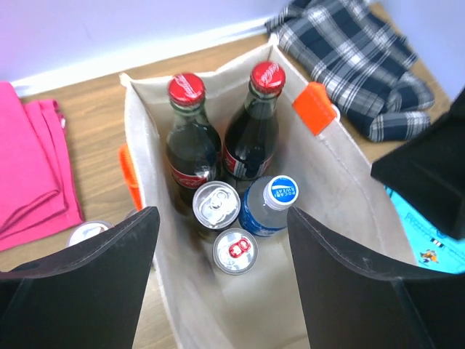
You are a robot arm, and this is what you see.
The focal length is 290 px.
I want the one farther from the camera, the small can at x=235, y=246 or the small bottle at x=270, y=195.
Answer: The small can
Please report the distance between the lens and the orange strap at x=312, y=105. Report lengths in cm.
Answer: 25.1 cm
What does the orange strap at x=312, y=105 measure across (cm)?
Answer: 3.1 cm
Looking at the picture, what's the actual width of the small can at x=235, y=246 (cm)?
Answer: 5.0 cm
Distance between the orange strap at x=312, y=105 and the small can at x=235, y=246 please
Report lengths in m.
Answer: 0.173 m
